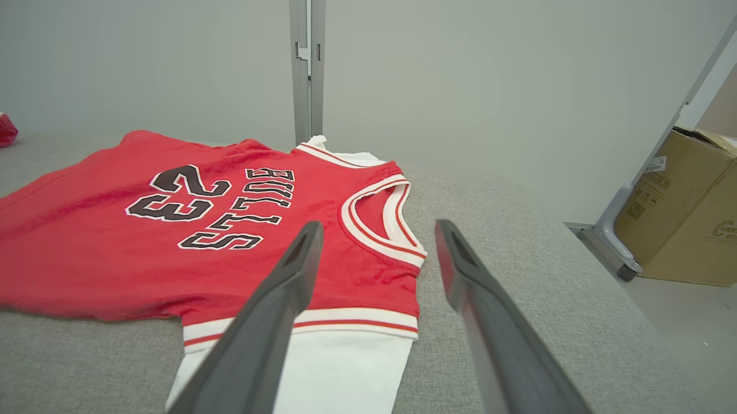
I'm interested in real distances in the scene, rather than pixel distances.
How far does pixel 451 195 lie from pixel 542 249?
0.13m

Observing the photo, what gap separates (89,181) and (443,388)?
0.38 metres

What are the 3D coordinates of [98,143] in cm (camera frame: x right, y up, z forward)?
(-37.8, 8.5, 37.9)

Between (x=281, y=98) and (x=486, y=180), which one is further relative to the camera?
(x=281, y=98)

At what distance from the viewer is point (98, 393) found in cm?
15.3

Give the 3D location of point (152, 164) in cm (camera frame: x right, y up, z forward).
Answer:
(-25.3, 4.6, 32.4)

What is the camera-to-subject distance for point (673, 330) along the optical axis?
750 mm

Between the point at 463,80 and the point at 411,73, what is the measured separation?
0.13 metres

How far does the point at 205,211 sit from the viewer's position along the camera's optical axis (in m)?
0.28

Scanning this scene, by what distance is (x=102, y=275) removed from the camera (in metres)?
0.20

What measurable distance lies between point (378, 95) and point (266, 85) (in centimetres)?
25.8

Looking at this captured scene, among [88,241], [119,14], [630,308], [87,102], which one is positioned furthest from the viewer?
[87,102]

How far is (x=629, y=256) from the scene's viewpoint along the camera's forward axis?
0.89 m

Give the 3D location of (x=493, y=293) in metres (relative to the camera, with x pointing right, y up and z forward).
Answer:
(0.032, -0.023, 0.074)

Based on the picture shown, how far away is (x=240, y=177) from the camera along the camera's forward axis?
335 mm

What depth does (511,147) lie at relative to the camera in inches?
30.40

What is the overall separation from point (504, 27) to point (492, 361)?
2.421ft

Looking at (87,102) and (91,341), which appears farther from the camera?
(87,102)

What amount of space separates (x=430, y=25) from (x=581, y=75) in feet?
1.31

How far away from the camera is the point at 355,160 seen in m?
0.42

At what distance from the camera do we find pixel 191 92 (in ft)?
2.09

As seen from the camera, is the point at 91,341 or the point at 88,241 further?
the point at 88,241

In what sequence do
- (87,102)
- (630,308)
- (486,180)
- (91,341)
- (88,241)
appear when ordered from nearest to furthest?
(91,341)
(88,241)
(630,308)
(486,180)
(87,102)
